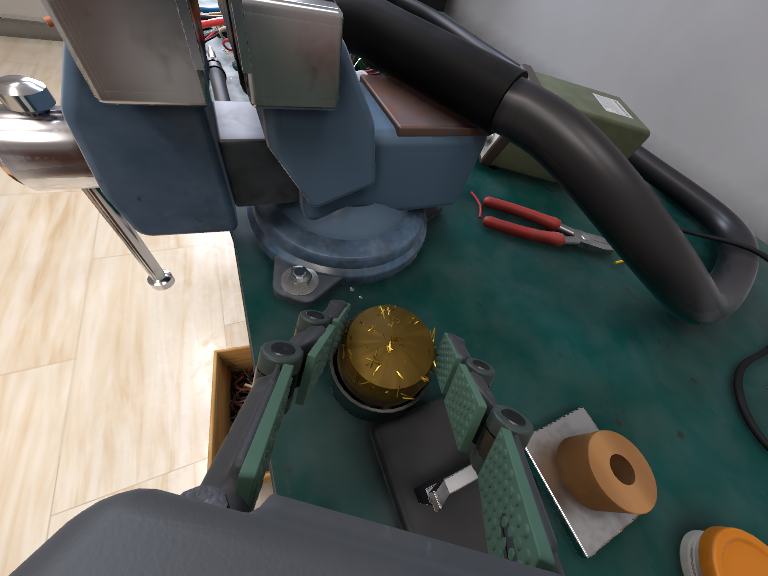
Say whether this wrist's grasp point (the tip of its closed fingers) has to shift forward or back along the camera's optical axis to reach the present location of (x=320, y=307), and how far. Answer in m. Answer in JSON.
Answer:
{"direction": "forward", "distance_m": 0.074}

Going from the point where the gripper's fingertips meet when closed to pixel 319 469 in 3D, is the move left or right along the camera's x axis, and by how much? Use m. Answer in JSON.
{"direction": "left", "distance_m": 0.045}

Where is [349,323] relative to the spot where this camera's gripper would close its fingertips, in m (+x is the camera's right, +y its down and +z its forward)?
(-0.027, -0.012, 0.018)

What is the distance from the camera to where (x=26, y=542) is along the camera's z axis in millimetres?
631

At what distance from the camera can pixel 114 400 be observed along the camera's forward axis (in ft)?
2.66

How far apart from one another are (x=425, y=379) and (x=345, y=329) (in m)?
0.06

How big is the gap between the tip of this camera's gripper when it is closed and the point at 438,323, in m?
0.10

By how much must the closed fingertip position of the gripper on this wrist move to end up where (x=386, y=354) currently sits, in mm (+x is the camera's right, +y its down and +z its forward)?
(-3, 4, 1)

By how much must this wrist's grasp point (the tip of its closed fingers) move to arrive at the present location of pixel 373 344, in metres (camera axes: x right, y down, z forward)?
(-0.011, -0.001, 0.003)

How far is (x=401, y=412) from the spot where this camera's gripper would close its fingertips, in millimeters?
54

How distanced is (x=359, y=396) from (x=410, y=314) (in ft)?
0.20

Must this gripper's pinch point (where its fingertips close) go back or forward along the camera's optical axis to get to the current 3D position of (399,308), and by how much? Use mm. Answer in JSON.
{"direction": "forward", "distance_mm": 27}

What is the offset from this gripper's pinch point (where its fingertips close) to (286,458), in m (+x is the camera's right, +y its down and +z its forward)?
(-0.065, 0.071, 0.010)

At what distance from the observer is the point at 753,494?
0.730 feet

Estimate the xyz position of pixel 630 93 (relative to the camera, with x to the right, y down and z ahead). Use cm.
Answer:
(53.5, -42.2, 61.4)

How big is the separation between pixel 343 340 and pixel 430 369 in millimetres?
57

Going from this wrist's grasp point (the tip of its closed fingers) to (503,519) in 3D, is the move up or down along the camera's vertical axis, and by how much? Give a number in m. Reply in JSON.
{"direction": "down", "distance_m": 0.030}

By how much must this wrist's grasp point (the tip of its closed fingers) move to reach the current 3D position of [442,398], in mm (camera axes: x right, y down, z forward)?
(38, 45, 40)

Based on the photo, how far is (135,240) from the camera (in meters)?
0.24

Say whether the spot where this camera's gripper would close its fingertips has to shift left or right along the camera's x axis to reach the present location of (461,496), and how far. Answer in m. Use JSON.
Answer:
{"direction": "right", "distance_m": 0.043}
